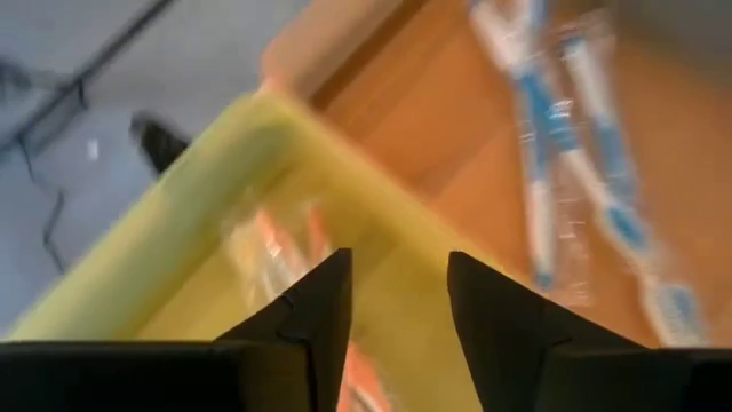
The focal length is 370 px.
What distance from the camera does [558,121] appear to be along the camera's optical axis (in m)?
0.211

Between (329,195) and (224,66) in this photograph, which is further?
(224,66)

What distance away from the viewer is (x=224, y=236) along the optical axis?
0.210m

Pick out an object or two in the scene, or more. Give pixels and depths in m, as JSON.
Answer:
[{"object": "yellow tray", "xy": [217, 182], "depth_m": 0.192}]

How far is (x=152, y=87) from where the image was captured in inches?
51.44

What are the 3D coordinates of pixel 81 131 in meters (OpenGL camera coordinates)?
(-1.016, 0.277, -1.298)

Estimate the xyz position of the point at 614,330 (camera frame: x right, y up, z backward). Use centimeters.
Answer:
(12.2, -6.0, -18.2)

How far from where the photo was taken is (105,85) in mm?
1338

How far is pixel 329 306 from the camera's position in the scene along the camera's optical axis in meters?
0.072

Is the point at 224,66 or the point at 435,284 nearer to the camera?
the point at 435,284

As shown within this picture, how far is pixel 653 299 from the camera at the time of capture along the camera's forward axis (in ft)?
0.572

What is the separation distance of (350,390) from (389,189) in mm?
106

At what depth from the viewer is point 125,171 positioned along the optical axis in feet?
4.027

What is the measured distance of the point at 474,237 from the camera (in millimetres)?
205

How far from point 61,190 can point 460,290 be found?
1.569 meters

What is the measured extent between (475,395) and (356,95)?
18.5 cm

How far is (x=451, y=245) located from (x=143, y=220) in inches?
5.76

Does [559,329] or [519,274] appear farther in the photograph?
[519,274]
